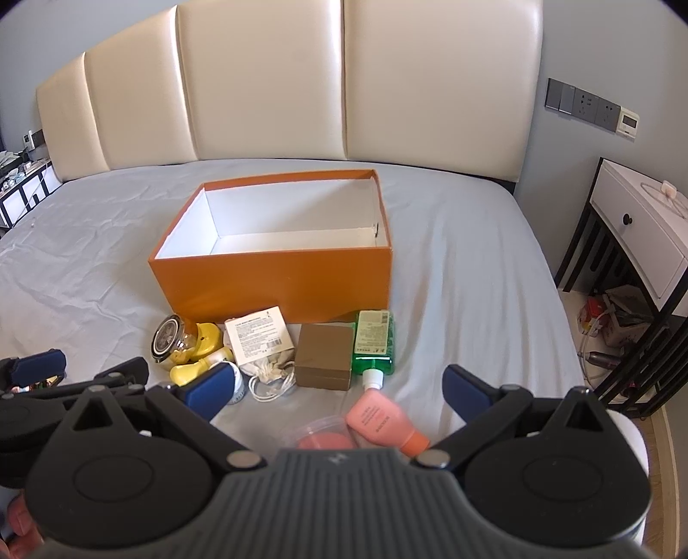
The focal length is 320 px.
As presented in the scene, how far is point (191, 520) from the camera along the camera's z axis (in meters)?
0.039

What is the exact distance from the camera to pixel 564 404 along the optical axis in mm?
68

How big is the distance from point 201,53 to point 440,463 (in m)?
0.938

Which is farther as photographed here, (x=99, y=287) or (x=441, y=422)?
(x=99, y=287)

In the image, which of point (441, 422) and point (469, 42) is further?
point (469, 42)

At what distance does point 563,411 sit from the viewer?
6.5 centimetres

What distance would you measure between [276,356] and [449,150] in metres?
0.625

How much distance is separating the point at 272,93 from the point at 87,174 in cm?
91.4

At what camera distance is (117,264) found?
1.722 feet

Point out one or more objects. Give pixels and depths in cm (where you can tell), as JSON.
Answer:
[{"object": "white cord", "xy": [261, 397]}, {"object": "white carton", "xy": [260, 336], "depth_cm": 35.7}, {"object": "green bottle", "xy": [373, 344], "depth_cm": 35.3}, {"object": "brown box", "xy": [325, 357], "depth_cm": 32.9}, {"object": "yellow bottle", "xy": [193, 369]}, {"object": "pink bottle", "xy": [384, 423], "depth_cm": 28.3}]

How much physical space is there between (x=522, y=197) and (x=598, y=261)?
0.379 meters

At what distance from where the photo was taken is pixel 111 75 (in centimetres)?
64.8

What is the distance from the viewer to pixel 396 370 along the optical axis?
1.167 feet

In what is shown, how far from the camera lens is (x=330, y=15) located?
0.514 meters

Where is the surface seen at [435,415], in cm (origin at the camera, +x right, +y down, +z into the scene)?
(10.1, 13.2, 31.4)

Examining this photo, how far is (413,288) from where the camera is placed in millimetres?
448

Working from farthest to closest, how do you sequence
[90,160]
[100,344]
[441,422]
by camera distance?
[90,160] → [100,344] → [441,422]

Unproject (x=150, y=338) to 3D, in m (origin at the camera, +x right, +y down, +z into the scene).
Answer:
(-0.271, 0.067, 0.396)
